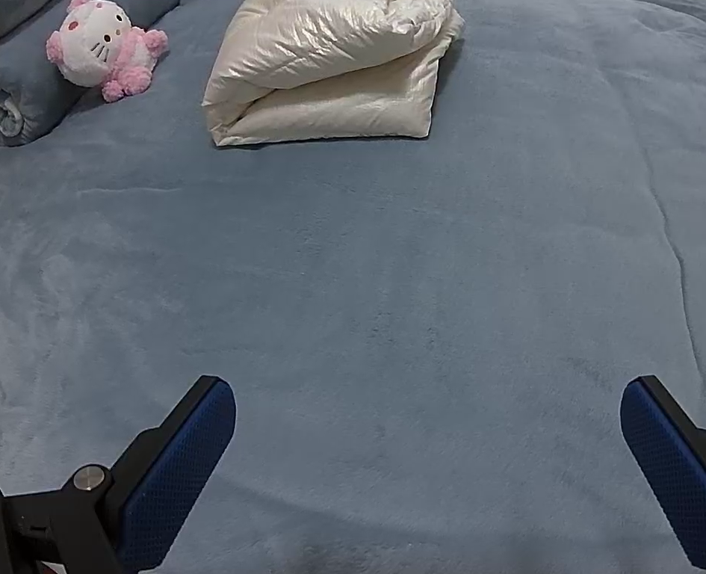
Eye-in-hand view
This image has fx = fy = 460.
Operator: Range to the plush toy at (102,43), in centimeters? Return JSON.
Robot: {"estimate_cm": 63.0}
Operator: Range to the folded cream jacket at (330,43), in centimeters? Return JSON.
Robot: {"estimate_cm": 48.2}
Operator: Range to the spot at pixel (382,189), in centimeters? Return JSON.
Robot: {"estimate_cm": 46.6}
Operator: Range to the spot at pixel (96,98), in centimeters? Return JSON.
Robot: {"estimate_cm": 72.9}
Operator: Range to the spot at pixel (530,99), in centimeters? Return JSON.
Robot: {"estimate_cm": 52.9}
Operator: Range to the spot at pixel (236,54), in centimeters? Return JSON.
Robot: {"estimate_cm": 51.6}
